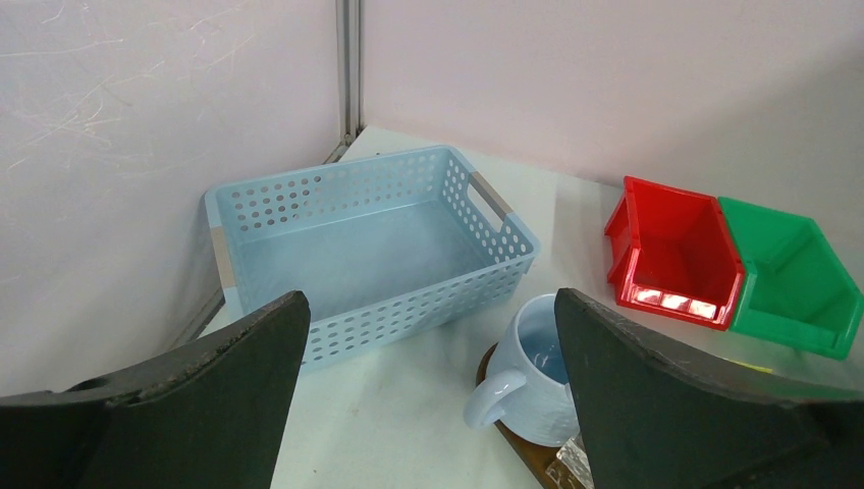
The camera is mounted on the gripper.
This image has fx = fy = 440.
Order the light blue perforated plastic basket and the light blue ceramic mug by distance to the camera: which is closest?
the light blue ceramic mug

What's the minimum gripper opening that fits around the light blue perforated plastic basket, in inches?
11.7 inches

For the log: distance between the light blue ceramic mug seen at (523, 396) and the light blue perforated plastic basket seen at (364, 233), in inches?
11.8 inches

